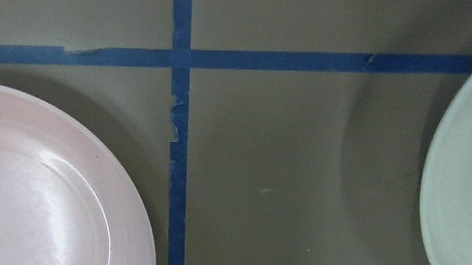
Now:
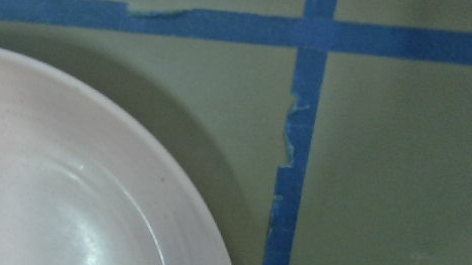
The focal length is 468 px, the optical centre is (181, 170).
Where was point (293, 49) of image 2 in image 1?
[169, 68]
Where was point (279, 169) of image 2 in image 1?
[171, 144]
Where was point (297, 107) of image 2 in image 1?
[176, 103]
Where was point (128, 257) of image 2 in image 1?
[80, 212]
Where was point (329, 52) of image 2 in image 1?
[190, 68]
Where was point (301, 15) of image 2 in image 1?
[171, 47]
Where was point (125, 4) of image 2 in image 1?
[62, 47]
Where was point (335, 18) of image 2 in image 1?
[191, 48]
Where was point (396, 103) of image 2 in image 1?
[234, 96]
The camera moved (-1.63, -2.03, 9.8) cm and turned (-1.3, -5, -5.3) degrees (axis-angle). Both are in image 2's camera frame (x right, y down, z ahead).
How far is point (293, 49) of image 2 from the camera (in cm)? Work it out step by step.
Match in image 1: (169, 68)
Lens distortion: small
Corrected for the turn = (169, 68) rotated by (1.3, 5, 5.3) degrees = (220, 58)
Parallax in x = 220 - 293 = -73 px
Pixels from centre = 220 - 181 = 39 px
Depth = (focal length * move right - pixels from centre * move ahead) / parallax = (468 * (-1.63) - 39 * 9.8) / (-73) = (-762.84 - 382.2) / (-73) = -1145.04 / (-73) = 15.7 cm
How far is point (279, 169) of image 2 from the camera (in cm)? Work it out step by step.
Match in image 1: (171, 144)
Lens distortion: small
Corrected for the turn = (171, 144) rotated by (1.3, 5, 5.3) degrees = (215, 134)
Parallax in x = 215 - 279 = -64 px
Pixels from centre = 215 - 181 = 34 px
Depth = (focal length * move right - pixels from centre * move ahead) / parallax = (468 * (-1.63) - 34 * 9.8) / (-64) = (-762.84 - 333.2) / (-64) = -1096.04 / (-64) = 17.1 cm
